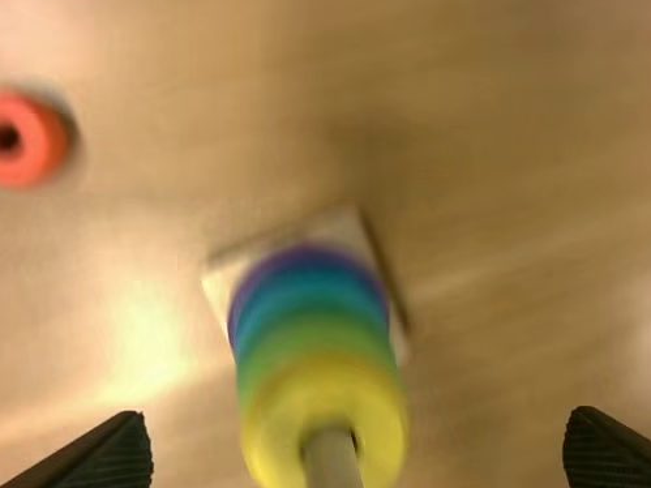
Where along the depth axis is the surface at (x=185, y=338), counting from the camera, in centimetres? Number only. 27.6
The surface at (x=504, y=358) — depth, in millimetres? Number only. 292
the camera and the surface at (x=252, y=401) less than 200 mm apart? Yes
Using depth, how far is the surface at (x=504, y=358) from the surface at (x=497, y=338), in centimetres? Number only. 1.3
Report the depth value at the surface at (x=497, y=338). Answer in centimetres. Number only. 29.0
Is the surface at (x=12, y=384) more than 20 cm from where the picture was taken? Yes
